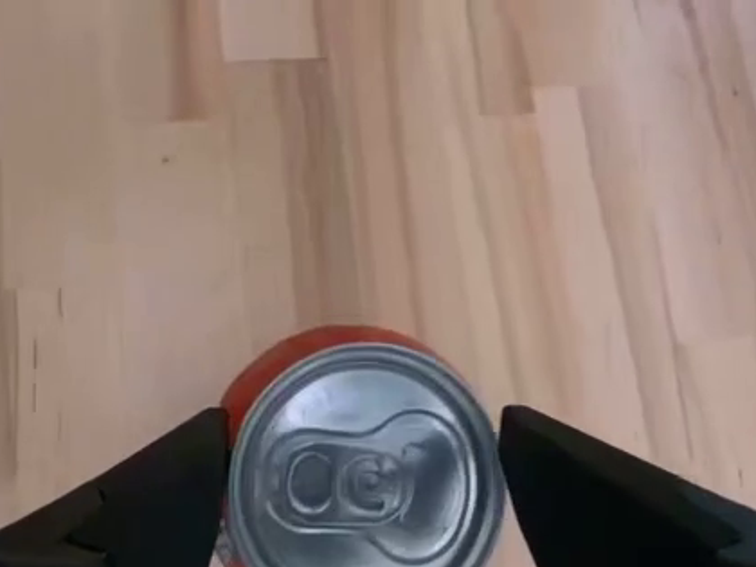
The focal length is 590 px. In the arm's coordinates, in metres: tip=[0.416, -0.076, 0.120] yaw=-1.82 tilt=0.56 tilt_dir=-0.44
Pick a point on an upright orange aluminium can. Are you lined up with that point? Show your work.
Upright orange aluminium can: pixel (360, 485)
Where the gripper would land: (370, 427)
Error right in the image ≈ -0.001 m
Error up in the image ≈ -0.011 m
Image right, in the arm's axes = (cos(yaw), sin(yaw)) = (cos(-1.82), sin(-1.82)) = (-0.247, -0.969)
Image up, in the arm's axes = (-sin(yaw), cos(yaw)) = (0.969, -0.247)
Move = error right · image right + error up · image up = -0.001 · (-0.247, -0.969) + (-0.011) · (0.969, -0.247) = (-0.010, 0.004) m
New position = tip + move = (0.416, -0.076) + (-0.010, 0.004) = (0.406, -0.072) m
Length of the move = √((-0.010)² + 0.004²) = 0.011 m
Lined up (within 0.02 m)? 0.011 < 0.02, so yes
